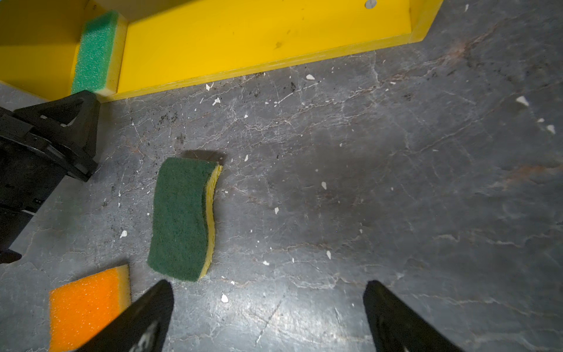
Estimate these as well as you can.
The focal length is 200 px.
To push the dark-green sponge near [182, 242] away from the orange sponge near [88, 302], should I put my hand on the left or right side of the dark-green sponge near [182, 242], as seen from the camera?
left
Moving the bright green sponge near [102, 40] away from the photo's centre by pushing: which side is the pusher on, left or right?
right
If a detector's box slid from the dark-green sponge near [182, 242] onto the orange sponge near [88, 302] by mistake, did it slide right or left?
left
